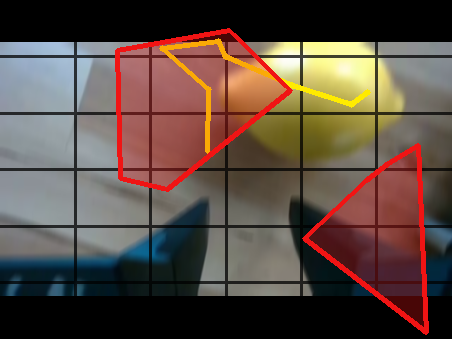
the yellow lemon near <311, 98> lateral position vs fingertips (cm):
right: 1.5
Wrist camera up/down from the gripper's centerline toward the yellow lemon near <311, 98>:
up
